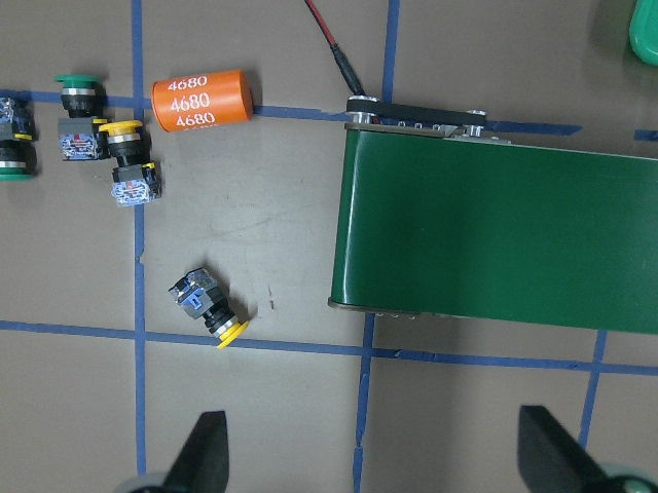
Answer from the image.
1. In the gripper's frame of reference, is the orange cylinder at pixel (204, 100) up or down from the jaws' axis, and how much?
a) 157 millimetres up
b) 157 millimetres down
a
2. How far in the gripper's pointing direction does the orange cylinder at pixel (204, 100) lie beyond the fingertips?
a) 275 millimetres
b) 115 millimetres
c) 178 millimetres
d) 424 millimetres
a
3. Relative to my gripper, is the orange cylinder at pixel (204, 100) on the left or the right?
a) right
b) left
b
